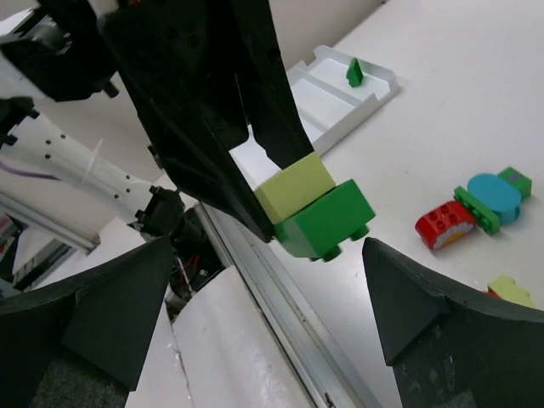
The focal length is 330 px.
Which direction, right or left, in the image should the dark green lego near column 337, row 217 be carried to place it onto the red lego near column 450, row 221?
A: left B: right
B
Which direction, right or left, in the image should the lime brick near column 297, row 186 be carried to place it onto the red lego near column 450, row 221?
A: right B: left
A
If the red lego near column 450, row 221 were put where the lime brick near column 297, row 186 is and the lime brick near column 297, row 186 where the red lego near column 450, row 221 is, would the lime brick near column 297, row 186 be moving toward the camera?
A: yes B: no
B
